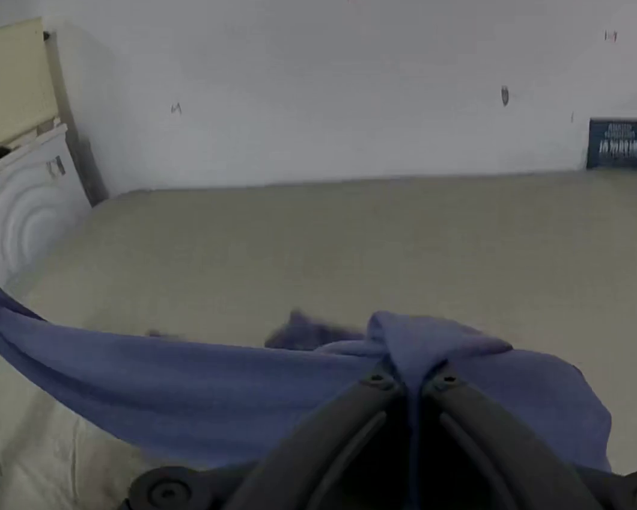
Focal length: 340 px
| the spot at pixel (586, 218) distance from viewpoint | 46.8 centimetres. |
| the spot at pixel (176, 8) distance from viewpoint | 79.7 centimetres. |
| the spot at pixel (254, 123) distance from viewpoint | 92.7 centimetres. |
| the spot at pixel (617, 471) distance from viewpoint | 17.8 centimetres. |
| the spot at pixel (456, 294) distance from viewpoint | 42.8 centimetres. |
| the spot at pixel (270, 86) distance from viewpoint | 84.4 centimetres. |
